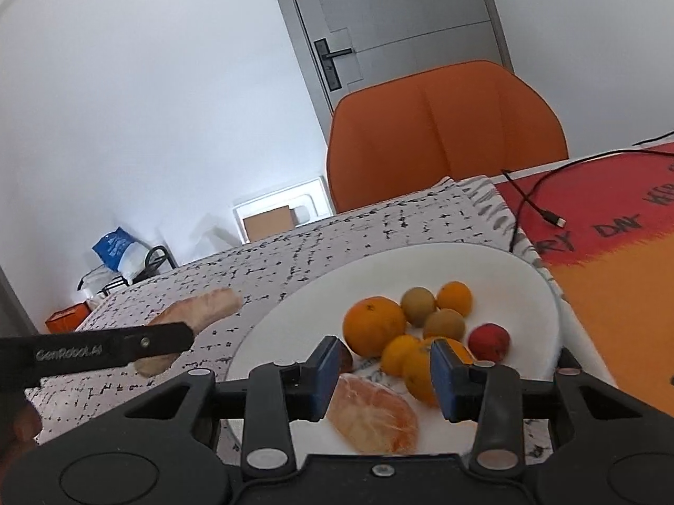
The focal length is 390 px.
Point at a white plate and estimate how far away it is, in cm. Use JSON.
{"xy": [513, 298], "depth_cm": 23.2}
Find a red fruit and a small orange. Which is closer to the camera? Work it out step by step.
Red fruit: at (487, 340), depth: about 20.8 cm
Small orange: at (455, 295), depth: about 25.7 cm
Compare the depths: 20.8 < 25.7
Closer to the camera: red fruit
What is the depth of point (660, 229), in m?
0.292
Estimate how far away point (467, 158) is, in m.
0.774
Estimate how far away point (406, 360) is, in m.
0.207
